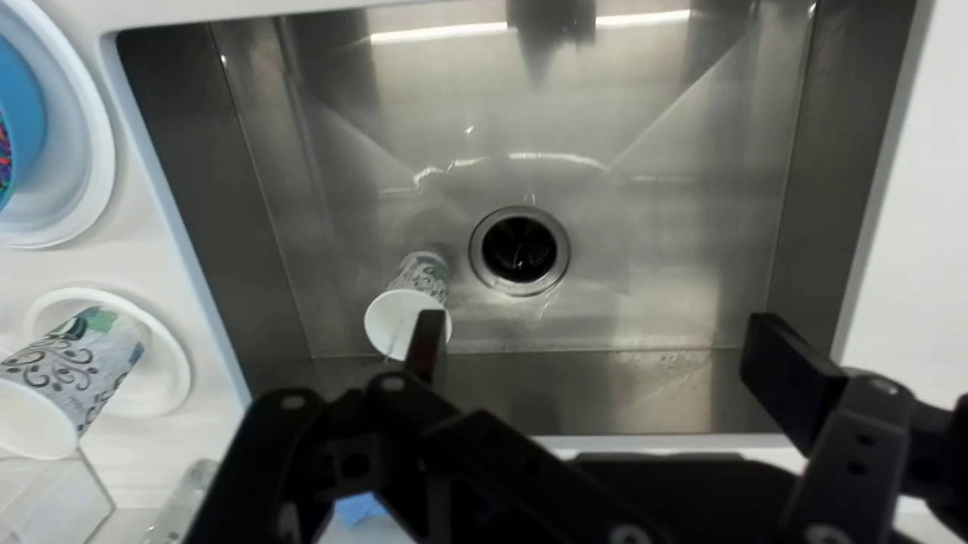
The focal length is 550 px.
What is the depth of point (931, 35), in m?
0.346
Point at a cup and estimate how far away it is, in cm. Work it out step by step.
Position in the image: (62, 376)
Edges: (21, 350), (102, 407)
Size in pixels = sqrt((102 - 21)^2 + (407 - 350)^2) = 99 px
Actual size: about 7.5 cm
Distance = focal length * actual size / size in pixels = 550 * 7.5 / 99 = 41.7 cm
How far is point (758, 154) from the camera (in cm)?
54.8
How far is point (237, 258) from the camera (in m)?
0.556
